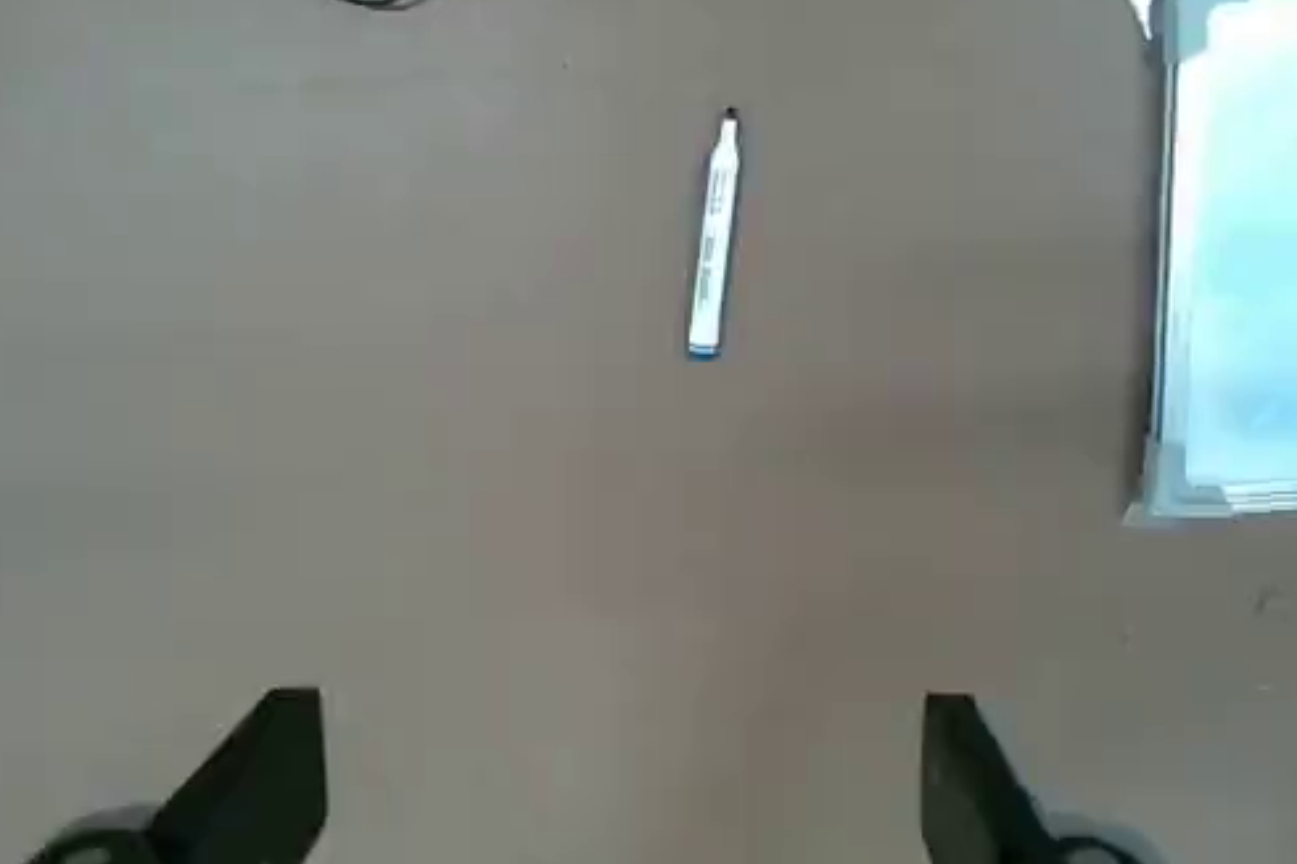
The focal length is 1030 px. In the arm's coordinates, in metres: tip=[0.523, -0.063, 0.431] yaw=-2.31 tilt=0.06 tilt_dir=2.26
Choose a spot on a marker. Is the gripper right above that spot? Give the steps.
Marker: at (722, 165)
Going straight down, the gripper lands at: (688, 323)
Offset right in the image ≈ 0.020 m
Offset up in the image ≈ 0.087 m
Image right, in the arm's axes = (cos(yaw), sin(yaw)) = (cos(-2.31), sin(-2.31)) = (-0.674, -0.739)
Image up, in the arm's axes = (-sin(yaw), cos(yaw)) = (0.739, -0.674)
Move = offset right · image right + offset up · image up = 0.020 · (-0.674, -0.739) + 0.087 · (0.739, -0.674) = (0.051, -0.073) m
Goal = tip + move = (0.523, -0.063) + (0.051, -0.073) = (0.574, -0.136) m
Distance to move = √(0.051² + (-0.073)²) = 0.089 m
Lined up (within 0.02 m)? 0.089 ≥ 0.02, so no
